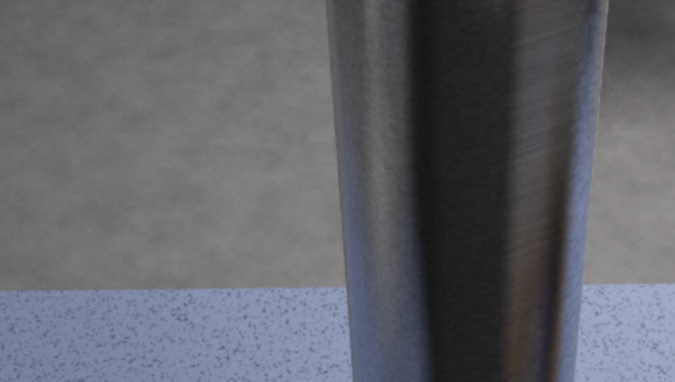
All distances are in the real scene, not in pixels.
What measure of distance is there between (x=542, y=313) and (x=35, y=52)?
6.987ft

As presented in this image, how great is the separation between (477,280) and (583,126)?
46mm

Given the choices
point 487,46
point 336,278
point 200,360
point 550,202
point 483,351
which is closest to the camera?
point 487,46

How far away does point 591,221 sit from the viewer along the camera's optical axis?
2.001m

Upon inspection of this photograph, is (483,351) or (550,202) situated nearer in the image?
(550,202)

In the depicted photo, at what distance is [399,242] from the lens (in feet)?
0.972

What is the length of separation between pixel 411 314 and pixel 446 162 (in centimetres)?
5.2

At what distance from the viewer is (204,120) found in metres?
2.178

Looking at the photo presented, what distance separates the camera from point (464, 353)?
312 millimetres

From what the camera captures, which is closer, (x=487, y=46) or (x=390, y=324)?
(x=487, y=46)

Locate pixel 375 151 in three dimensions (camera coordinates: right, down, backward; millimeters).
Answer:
(9, -9, -284)

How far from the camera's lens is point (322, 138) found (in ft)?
7.043

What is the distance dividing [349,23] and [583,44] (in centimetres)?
5.3

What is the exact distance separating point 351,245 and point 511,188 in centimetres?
5.4

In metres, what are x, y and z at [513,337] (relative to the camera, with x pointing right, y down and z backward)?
(0.045, 0.038, -0.310)

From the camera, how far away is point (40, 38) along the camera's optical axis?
2.352 metres

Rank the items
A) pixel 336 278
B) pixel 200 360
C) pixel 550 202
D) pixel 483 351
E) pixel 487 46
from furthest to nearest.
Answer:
pixel 336 278 > pixel 200 360 > pixel 483 351 > pixel 550 202 > pixel 487 46

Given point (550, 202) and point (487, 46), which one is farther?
point (550, 202)

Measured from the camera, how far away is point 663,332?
2.902 feet

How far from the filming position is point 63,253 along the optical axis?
1.934m

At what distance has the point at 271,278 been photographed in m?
1.899

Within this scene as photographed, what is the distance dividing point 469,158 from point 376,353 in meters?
0.078

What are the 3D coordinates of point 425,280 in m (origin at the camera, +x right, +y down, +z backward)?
(0.022, 0.022, -0.300)
